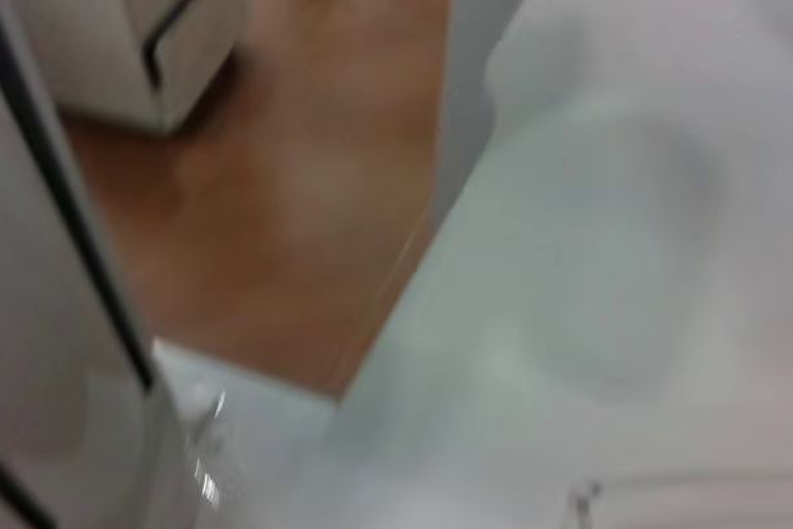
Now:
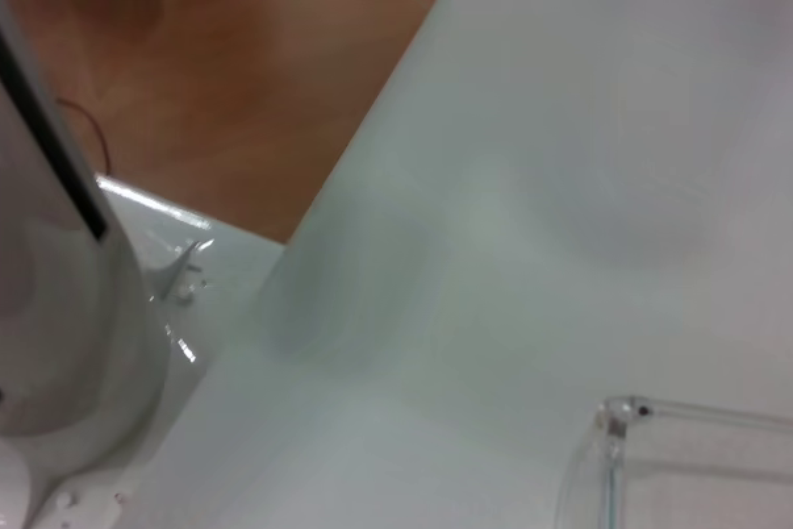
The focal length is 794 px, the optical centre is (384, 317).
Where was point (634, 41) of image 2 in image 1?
[609, 208]
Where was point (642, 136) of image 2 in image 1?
[619, 279]
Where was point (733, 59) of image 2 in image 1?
[687, 220]
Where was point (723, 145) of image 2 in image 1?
[684, 285]
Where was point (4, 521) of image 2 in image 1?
out of view
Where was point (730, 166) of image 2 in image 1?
[690, 301]
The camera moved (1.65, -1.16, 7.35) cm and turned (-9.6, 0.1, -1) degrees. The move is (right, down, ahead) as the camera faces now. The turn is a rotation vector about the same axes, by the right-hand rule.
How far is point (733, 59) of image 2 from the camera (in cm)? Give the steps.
Same point in image 1: (687, 220)
Lens distortion: small
With the camera's turn undone = (687, 220) rotated by (9.6, -0.1, 1) degrees = (699, 87)
Disparity in x = 699 - 733 = -34 px
Pixels from centre = 699 - 384 = 315 px
Depth = (focal length × move right - pixels from centre × move ahead) / disparity = (794 × 1.65 - 315 × 7.35) / (-34) = (1310.1 - 2315.25) / (-34) = -1005.15 / (-34) = 29.6 cm
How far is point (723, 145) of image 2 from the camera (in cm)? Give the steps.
Same point in image 1: (684, 285)
Lens distortion: small
With the camera's turn undone = (684, 285) rotated by (9.6, -0.1, 1) degrees = (690, 155)
Disparity in x = 690 - 723 = -33 px
Pixels from centre = 690 - 384 = 306 px
Depth = (focal length × move right - pixels from centre × move ahead) / disparity = (794 × 1.65 - 306 × 7.35) / (-33) = (1310.1 - 2249.1) / (-33) = -939 / (-33) = 28.5 cm
